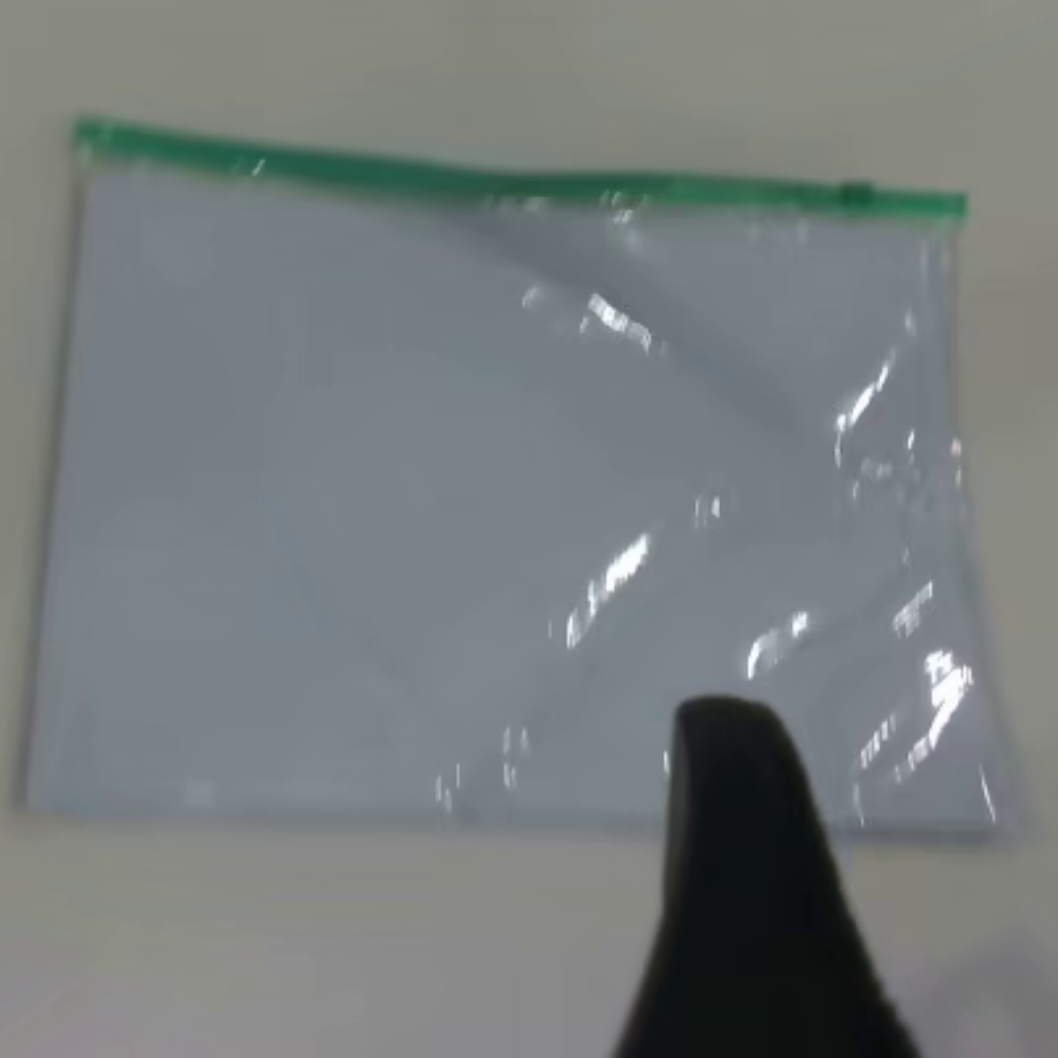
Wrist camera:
**Question:** Sorting the image centre and the green strip at (98, 137) by x ascending, which comes first, the object or the centre?
**Answer:** The object.

**Question:** If you guide a person sharing the camera's view toward the green strip at (98, 137) by clock directions, with 12 straight ahead, is it closer to 3 o'clock or 9 o'clock?
**Answer:** 9 o'clock.

